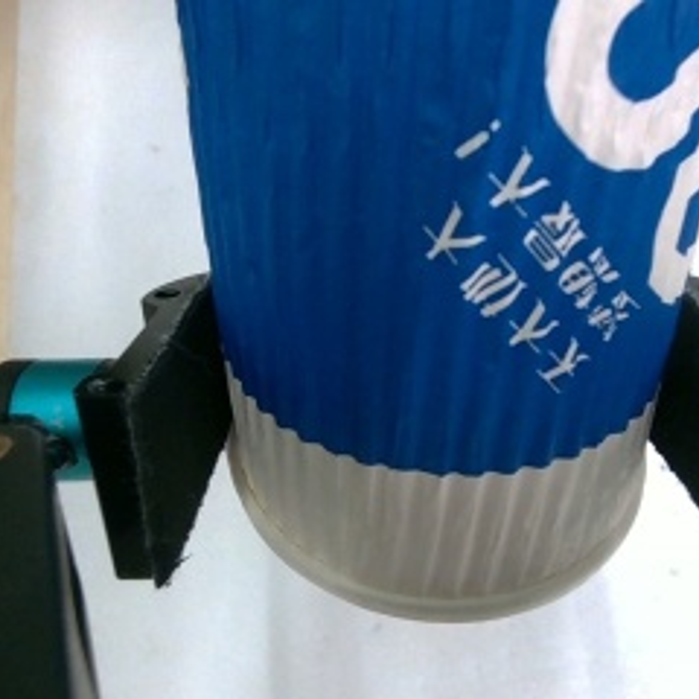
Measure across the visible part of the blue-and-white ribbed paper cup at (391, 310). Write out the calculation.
Real span ≈ 5.8 cm
Opposite edges: (219, 310), (677, 310)
Span in the image = 677 - 219 = 458 px
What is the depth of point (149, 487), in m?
0.08
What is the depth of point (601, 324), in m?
0.07
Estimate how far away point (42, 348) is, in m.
0.19
